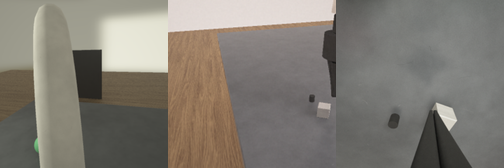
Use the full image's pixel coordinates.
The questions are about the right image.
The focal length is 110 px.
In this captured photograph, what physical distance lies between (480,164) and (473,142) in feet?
0.258

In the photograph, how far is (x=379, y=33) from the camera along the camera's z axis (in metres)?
0.124

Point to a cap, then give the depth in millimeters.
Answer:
(394,121), 159 millimeters

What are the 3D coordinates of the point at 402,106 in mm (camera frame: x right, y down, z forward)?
(-26, 34, 168)

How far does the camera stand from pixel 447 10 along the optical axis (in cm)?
11.4

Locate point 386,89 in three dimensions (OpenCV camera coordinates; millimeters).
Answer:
(-46, 8, 155)

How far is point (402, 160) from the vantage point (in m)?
0.229

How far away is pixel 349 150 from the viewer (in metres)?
0.216

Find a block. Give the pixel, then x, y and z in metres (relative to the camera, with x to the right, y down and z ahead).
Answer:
(445, 115), at (0.034, 0.041, 0.145)

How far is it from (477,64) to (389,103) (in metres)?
0.129

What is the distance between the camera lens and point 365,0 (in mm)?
112

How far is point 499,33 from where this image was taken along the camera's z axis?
12.2cm

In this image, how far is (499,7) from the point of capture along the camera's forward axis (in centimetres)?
11.2

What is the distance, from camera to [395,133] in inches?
7.65
